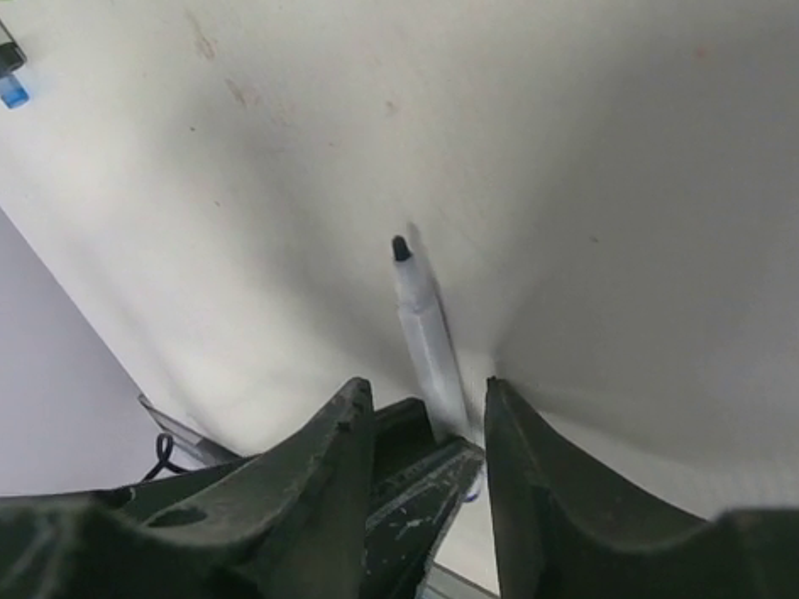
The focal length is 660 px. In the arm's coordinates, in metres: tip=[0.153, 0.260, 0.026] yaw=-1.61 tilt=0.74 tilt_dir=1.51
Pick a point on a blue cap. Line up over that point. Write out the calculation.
Blue cap: pixel (14, 95)
Spot straight below the gripper: (457, 369)
Error right in the picture ≈ -0.251 m
Error up in the picture ≈ -0.031 m (measured in the arm's xy plane; from this camera angle, the point appears above the landing spot)
Picture right, in the arm's axes = (cos(yaw), sin(yaw)) = (cos(-1.61), sin(-1.61)) = (-0.039, -0.999)
Picture up, in the arm's axes = (-sin(yaw), cos(yaw)) = (0.999, -0.039)
Move = error right * picture right + error up * picture up = -0.251 * (-0.039, -0.999) + (-0.031) * (0.999, -0.039) = (-0.021, 0.252) m
Target = tip + move = (0.153, 0.260) + (-0.021, 0.252) = (0.132, 0.512) m
Distance to move = sqrt((-0.021)^2 + 0.252^2) = 0.253 m
Lined up already (within 0.02 m)? 0.253 >= 0.02, so no
